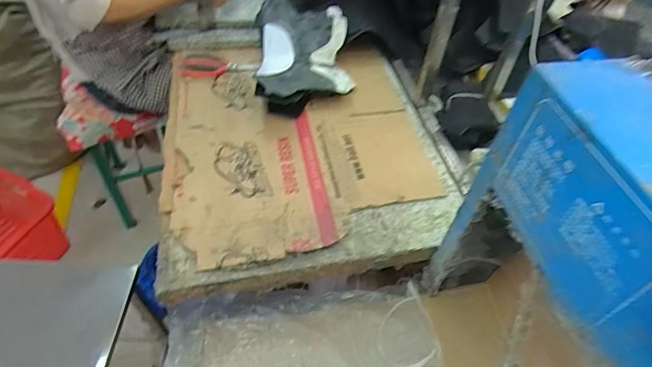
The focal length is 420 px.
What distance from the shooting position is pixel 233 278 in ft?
2.047

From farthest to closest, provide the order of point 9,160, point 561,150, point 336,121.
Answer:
1. point 9,160
2. point 336,121
3. point 561,150

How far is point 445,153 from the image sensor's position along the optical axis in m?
0.834

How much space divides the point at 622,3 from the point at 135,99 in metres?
1.574

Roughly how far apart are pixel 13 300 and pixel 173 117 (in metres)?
0.487

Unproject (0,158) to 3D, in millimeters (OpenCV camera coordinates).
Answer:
(-1173, -92, 1528)

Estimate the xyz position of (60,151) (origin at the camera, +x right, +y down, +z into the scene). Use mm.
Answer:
(-956, -115, 1518)

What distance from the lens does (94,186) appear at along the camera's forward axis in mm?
1510

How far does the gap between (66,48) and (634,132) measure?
1137 mm

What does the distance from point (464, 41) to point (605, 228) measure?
75.9 cm

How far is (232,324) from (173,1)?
2.388ft

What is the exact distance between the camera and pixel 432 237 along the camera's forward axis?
68.8cm

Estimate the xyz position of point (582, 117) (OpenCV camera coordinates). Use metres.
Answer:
(0.222, -0.058, 0.356)

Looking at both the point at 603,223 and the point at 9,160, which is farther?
the point at 9,160

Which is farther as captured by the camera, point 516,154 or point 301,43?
point 301,43

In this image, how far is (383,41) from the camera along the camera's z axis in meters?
0.982

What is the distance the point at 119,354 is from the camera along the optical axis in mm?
1193

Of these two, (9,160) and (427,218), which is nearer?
(427,218)

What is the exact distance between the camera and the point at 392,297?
27.54 inches

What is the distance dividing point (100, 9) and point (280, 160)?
1.878 ft

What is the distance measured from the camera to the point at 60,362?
0.777 m

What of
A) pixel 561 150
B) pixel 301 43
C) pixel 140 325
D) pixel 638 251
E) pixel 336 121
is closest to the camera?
pixel 638 251

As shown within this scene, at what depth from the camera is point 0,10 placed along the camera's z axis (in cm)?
123.0
